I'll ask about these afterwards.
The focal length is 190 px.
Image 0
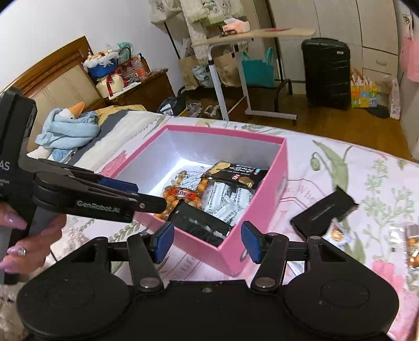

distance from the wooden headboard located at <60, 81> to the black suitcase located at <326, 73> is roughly 182.2 cm
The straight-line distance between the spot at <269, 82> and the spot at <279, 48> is 31.4 cm.
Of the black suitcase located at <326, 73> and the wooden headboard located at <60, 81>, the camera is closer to the wooden headboard.
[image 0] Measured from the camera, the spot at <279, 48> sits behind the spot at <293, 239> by 95.0 cm.
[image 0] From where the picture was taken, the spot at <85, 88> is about 102.5 cm away.
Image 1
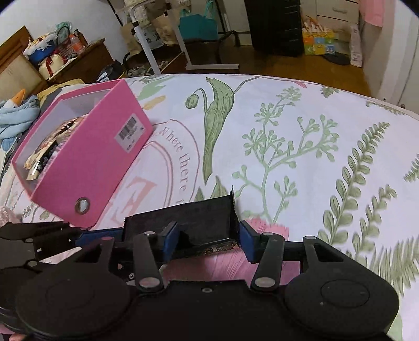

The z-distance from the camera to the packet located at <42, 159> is 25.3 cm.
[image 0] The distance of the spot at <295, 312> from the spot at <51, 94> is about 144.9 cm.
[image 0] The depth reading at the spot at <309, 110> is 125.9 cm.
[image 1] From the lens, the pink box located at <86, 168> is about 22.1 cm away.
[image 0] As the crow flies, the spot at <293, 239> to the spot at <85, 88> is 140.3 cm.
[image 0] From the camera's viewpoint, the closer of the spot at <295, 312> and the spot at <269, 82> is the spot at <295, 312>.
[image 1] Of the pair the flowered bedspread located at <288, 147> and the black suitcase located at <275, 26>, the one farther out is the black suitcase.
